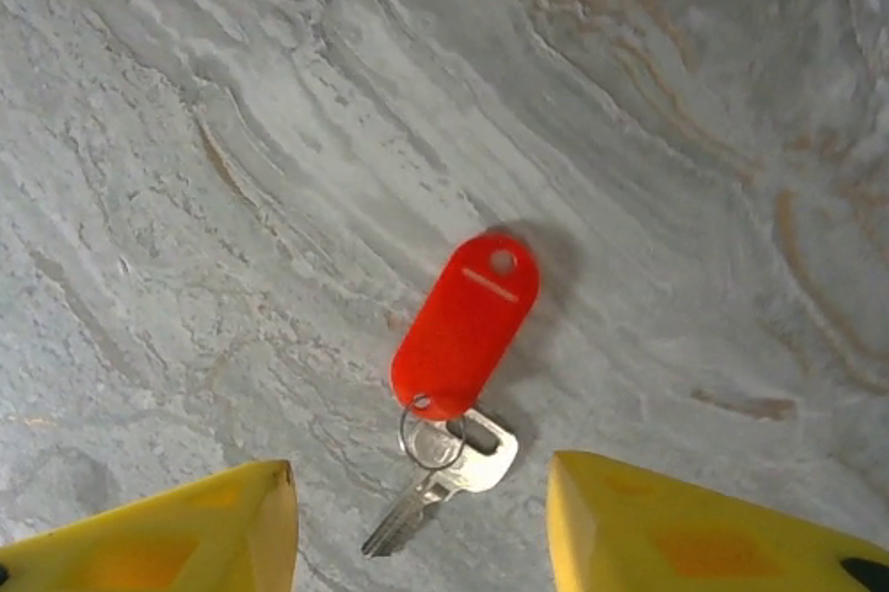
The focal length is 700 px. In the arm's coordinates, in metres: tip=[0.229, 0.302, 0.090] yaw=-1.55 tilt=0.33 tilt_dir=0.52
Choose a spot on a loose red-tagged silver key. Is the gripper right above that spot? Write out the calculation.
Loose red-tagged silver key: pixel (457, 365)
Where the gripper would land: (469, 332)
Offset right in the image ≈ -0.003 m
Offset up in the image ≈ -0.008 m
Image right, in the arm's axes = (cos(yaw), sin(yaw)) = (cos(-1.55), sin(-1.55)) = (0.021, -1.000)
Image up, in the arm's axes = (-sin(yaw), cos(yaw)) = (1.000, 0.021)
Move = offset right * image right + offset up * image up = -0.003 * (0.021, -1.000) + (-0.008) * (1.000, 0.021) = (-0.008, 0.003) m
Target = tip + move = (0.229, 0.302) + (-0.008, 0.003) = (0.221, 0.305) m
Distance to move = sqrt((-0.008)^2 + 0.003^2) = 0.009 m
Lined up (within 0.02 m)? 0.009 < 0.02, so yes
